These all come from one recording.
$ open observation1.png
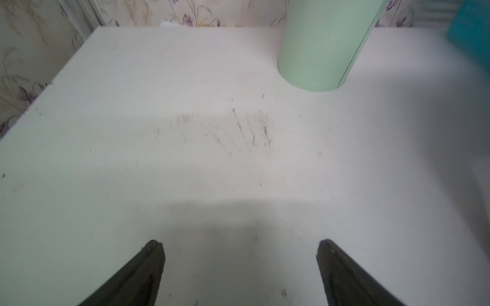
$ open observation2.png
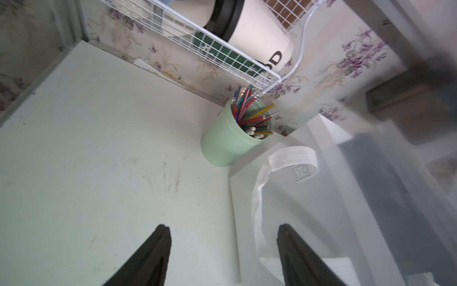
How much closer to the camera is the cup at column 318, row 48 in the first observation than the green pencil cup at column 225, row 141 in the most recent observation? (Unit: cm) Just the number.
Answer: 13.4
